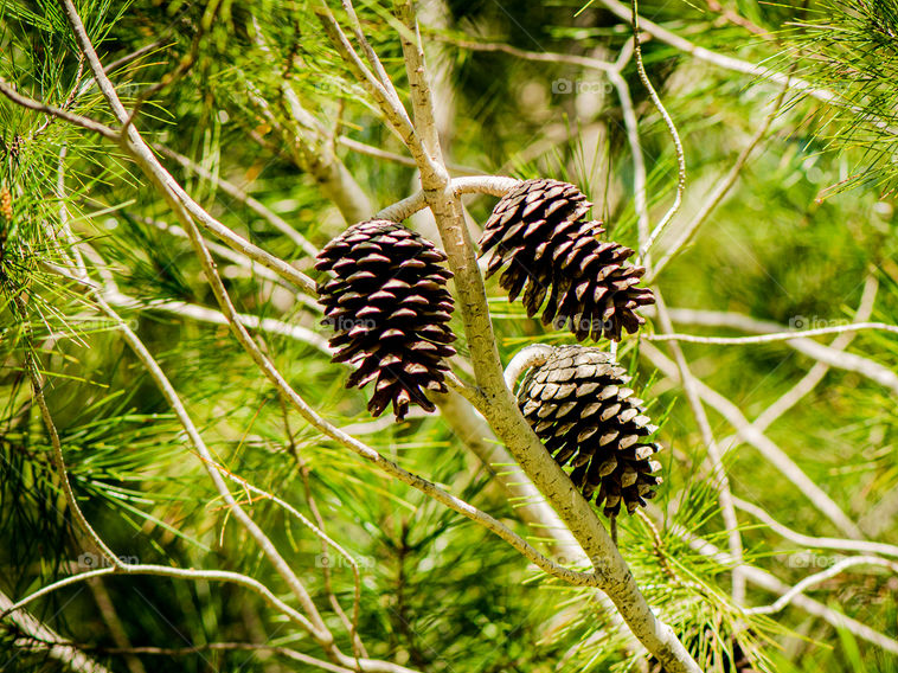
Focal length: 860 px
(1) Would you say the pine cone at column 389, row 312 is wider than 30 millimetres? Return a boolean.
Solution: True
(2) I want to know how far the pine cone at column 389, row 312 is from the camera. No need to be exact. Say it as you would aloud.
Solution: Three hundred forty-two millimetres
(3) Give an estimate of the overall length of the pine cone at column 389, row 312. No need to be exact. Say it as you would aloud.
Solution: Eighty millimetres
